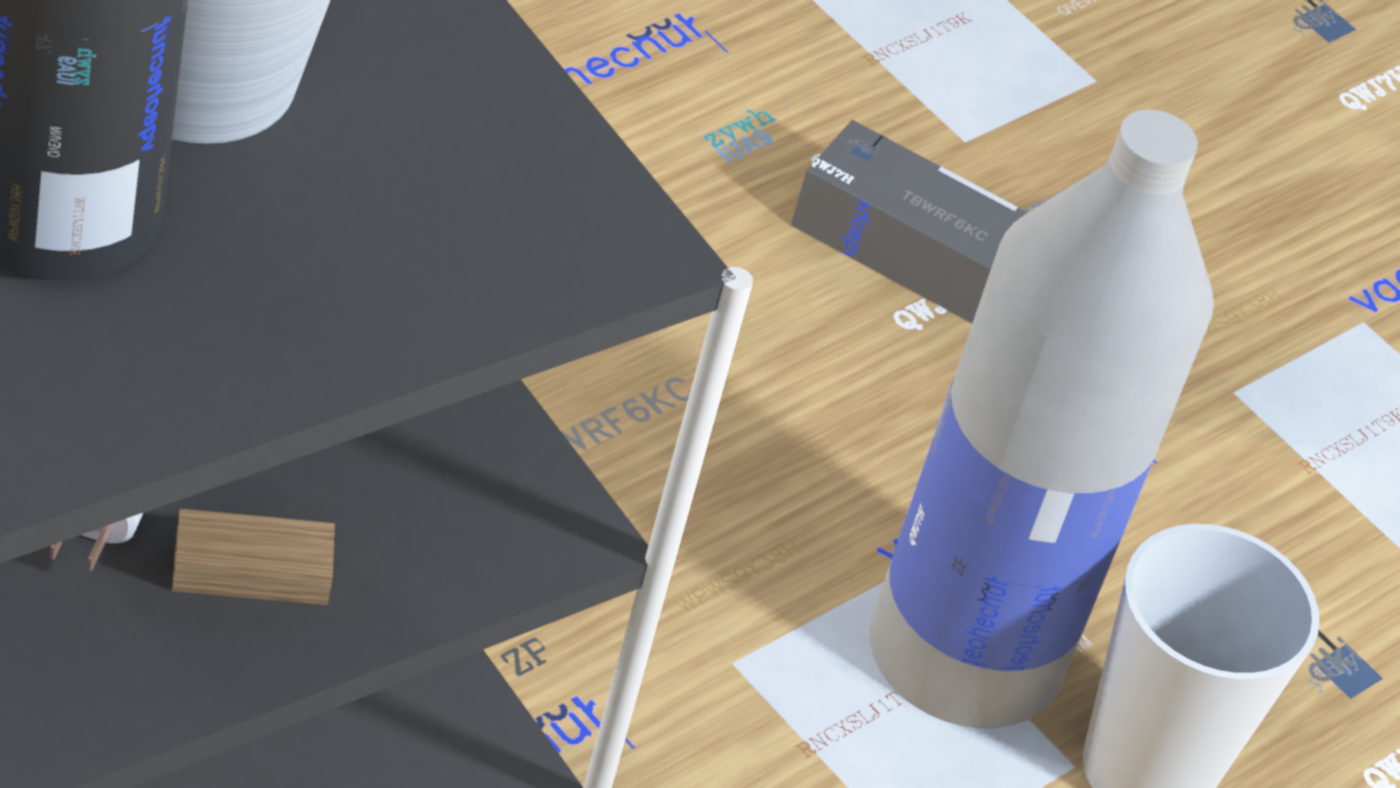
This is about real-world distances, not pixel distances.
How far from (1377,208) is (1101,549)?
421 mm

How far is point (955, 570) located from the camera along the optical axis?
157.8 centimetres

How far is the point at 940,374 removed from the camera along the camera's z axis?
1.780 meters

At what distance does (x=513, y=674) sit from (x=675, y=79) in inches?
15.48

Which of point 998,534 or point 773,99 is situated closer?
point 998,534

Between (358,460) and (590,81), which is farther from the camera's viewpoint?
(590,81)

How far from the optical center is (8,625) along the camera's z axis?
1.218 meters

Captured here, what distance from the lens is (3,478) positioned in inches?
42.52

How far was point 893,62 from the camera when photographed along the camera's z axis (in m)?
1.925

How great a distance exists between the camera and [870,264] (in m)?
1.817

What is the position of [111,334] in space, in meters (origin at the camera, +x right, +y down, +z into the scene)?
(-0.174, -0.018, 1.125)

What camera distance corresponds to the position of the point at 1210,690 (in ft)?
5.049

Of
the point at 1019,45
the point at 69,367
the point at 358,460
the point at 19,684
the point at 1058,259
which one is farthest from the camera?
the point at 1019,45

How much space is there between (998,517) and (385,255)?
1.463ft

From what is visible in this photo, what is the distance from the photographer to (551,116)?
1.224 m

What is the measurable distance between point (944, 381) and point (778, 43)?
0.765 ft

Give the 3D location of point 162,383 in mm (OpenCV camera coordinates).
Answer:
(-157, -3, 1116)
